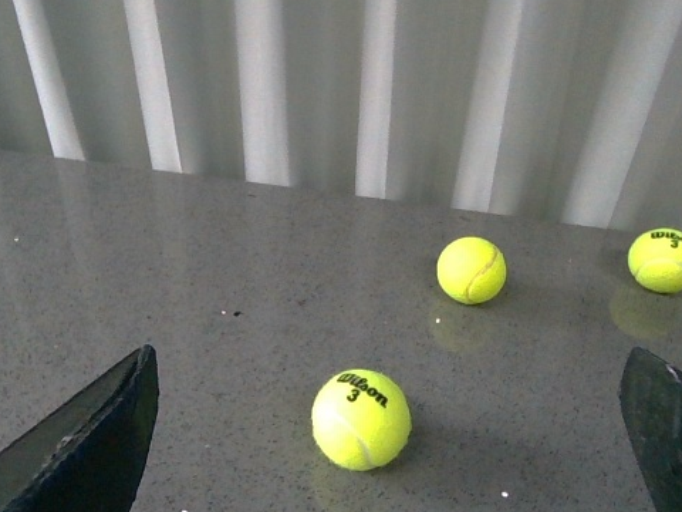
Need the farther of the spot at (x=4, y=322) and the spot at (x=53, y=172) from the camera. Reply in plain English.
The spot at (x=53, y=172) is the farther one.

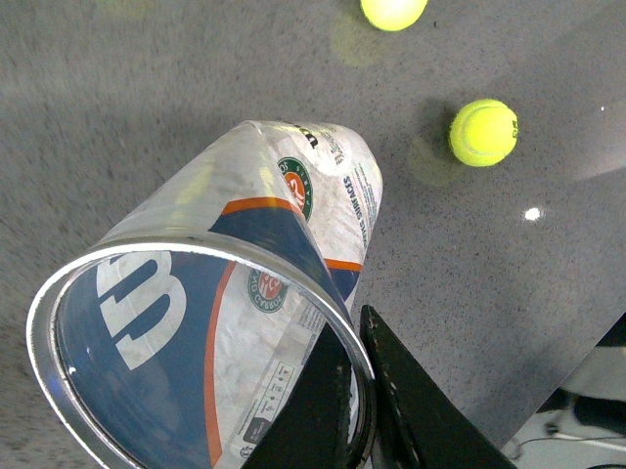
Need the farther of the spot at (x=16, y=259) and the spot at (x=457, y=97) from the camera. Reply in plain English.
The spot at (x=457, y=97) is the farther one.

